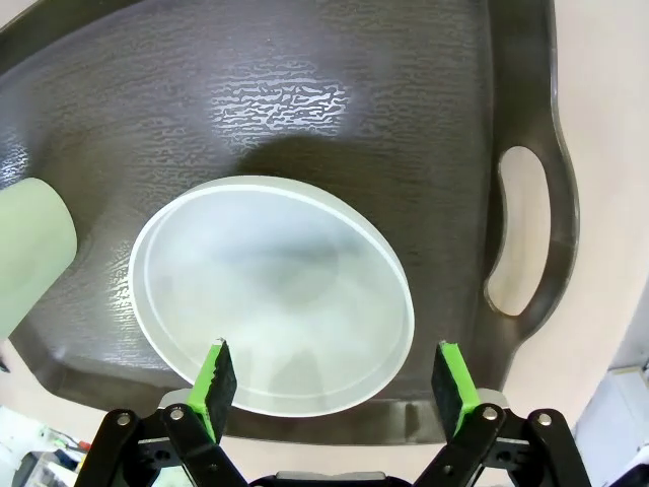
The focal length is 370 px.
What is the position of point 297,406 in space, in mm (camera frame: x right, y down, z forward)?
(-13, 73, 164)

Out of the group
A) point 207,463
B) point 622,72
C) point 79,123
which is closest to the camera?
point 207,463

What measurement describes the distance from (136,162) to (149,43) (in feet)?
0.198

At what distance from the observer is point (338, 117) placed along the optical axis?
148mm

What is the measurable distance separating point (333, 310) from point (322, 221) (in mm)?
45

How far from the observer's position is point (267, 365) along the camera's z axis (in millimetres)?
176

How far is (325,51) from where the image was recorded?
135 mm

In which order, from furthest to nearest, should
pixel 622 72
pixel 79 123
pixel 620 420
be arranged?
1. pixel 620 420
2. pixel 79 123
3. pixel 622 72

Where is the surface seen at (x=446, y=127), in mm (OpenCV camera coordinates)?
(51, -52, 145)

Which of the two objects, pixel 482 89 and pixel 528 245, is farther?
pixel 528 245

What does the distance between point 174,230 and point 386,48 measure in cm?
11.4

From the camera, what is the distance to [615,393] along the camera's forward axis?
1309mm

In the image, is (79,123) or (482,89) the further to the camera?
(79,123)

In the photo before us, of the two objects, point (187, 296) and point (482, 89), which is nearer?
point (482, 89)

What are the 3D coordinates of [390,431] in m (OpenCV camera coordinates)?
(0.043, 0.120, 0.223)

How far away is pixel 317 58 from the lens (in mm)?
136

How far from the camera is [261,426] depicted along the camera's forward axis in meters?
0.237

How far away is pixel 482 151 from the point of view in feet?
0.484

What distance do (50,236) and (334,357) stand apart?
0.170 m

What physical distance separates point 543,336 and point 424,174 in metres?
0.135

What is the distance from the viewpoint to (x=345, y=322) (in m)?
0.175

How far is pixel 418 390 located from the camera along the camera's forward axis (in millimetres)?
227

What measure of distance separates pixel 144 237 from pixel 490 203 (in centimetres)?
14.6
